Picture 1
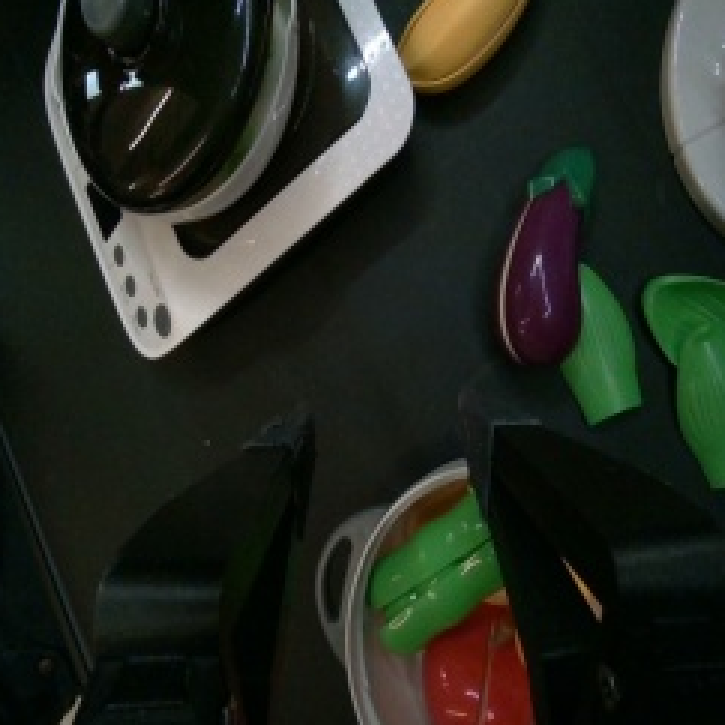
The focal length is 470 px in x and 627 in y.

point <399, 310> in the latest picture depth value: 245 mm
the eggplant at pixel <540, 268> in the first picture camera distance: 200 mm
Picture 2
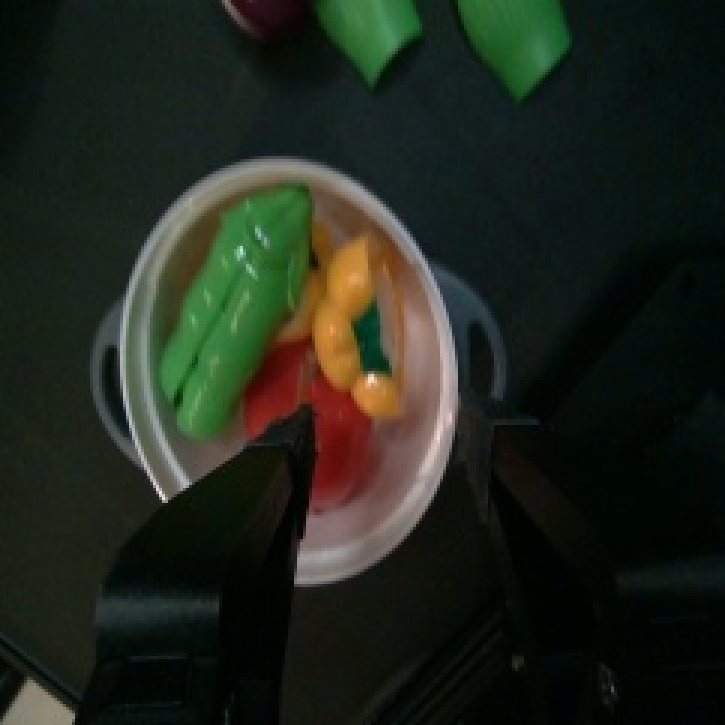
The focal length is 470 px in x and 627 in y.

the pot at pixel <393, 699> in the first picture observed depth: 201 mm
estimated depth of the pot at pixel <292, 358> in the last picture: 166 mm
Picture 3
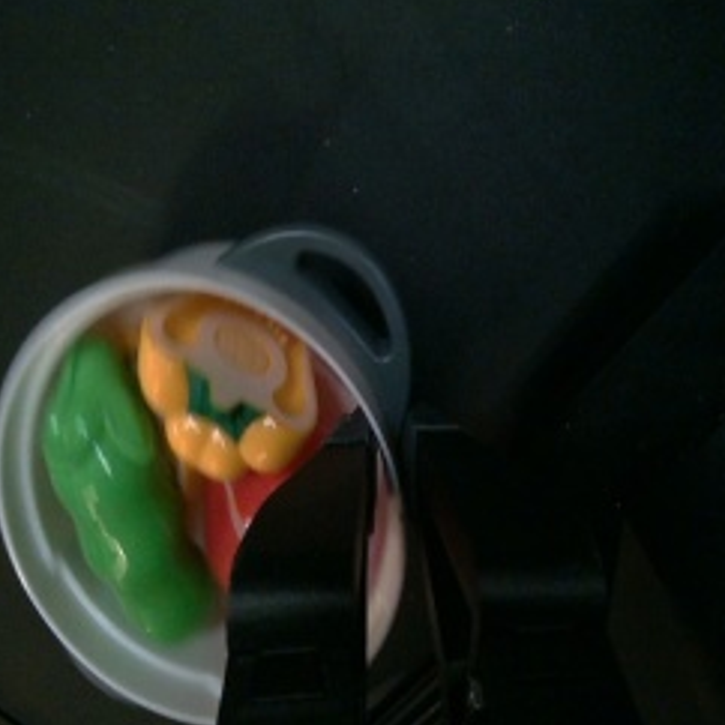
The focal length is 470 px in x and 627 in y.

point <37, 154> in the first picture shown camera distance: 302 mm
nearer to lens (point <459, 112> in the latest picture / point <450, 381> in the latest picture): point <459, 112> in the latest picture
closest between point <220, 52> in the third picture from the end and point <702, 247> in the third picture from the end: point <220, 52> in the third picture from the end
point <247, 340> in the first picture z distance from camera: 266 mm
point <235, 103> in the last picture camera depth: 146 mm
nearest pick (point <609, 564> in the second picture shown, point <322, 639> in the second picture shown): point <609, 564> in the second picture shown
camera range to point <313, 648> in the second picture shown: 251 mm
